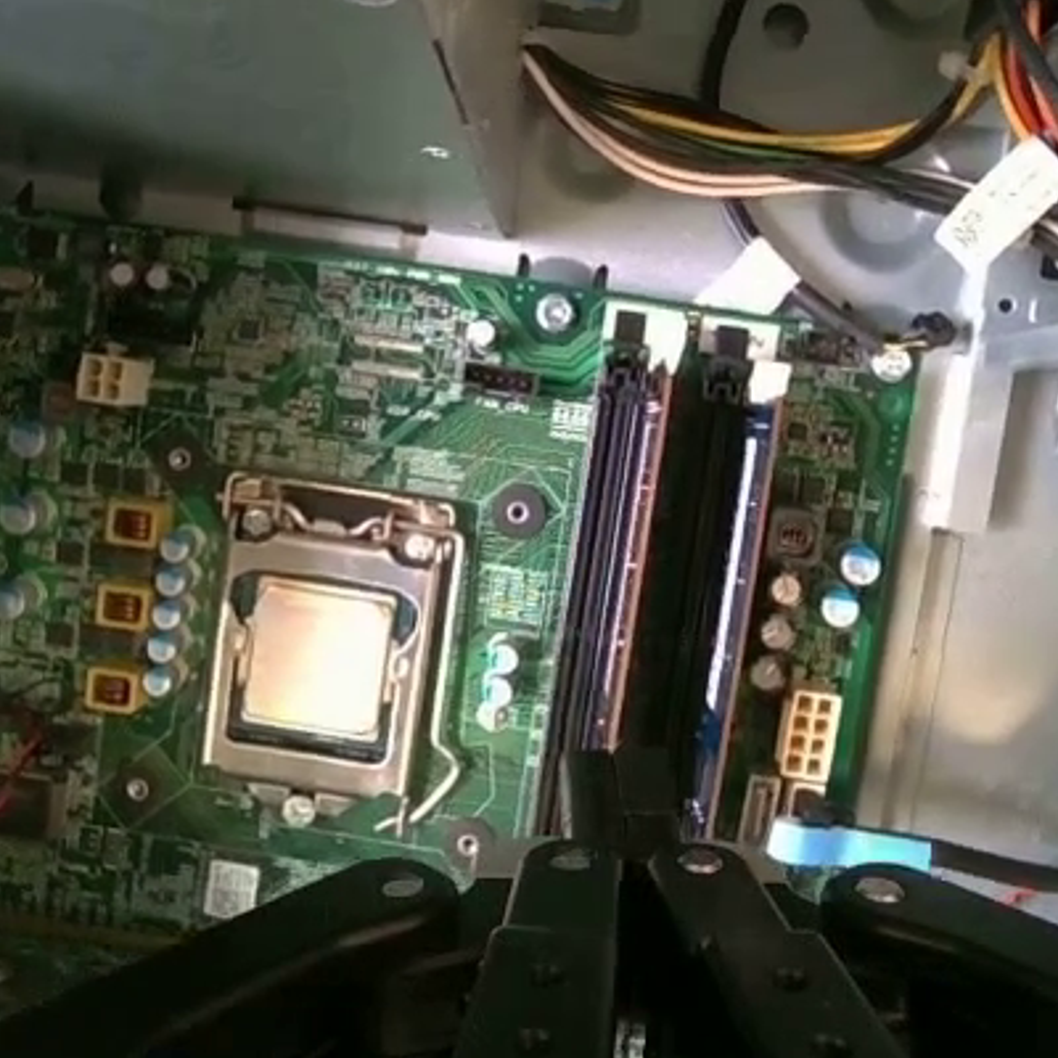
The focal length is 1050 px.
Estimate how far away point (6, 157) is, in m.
0.224
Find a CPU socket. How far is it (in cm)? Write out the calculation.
Pixel: (345, 577)
Endpoints: (323, 808), (351, 487)
Size in the image = √((351 - 323)² + (808 - 487)²) = 322 px
Real size ≈ 7.2 cm
Depth = focal length × real size / size in the image = 1050 × 7.2 / 322 = 23.5 cm
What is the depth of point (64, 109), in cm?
16.7
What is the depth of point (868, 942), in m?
0.104
